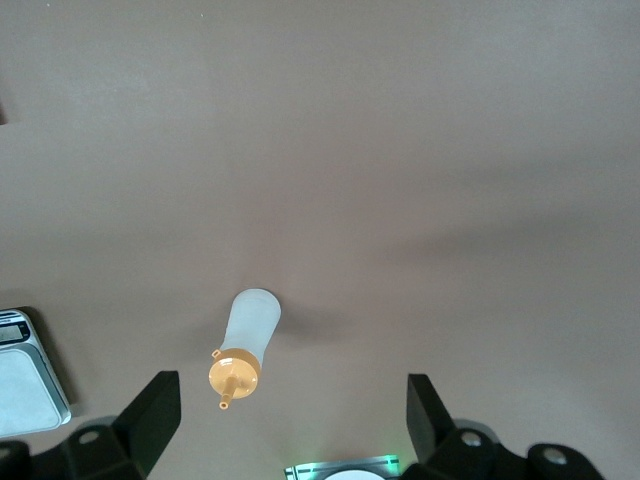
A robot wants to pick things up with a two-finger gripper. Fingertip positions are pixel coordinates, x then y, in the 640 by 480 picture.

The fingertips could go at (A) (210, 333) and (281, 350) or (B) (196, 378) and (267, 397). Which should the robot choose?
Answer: B

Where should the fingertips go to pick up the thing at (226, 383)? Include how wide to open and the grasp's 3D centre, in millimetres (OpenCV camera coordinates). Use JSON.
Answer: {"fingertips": [[199, 393], [273, 374]], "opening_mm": 85, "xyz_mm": [-93, 154, 415]}

